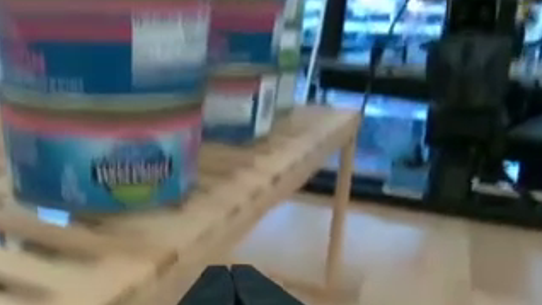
<question>depth check: point [474, 118] beyond point [87, 208]? Return a boolean.</question>
<answer>True</answer>
<question>Of point [472, 203] and point [77, 29], which lies nearer to the camera?</question>
<answer>Pretty sure it's point [77, 29].</answer>
<question>Can you tell me whether point [87, 254] or point [53, 283] is closer to the camera?</question>
<answer>Point [53, 283].</answer>
<question>From where this photo was taken, how far away is point [40, 11]?</question>
<answer>Point [40, 11] sits about 17.2 cm away.</answer>
<question>How far do you reckon point [40, 11] is from point [87, 254]?</question>
<answer>It's about 8.0 cm.</answer>
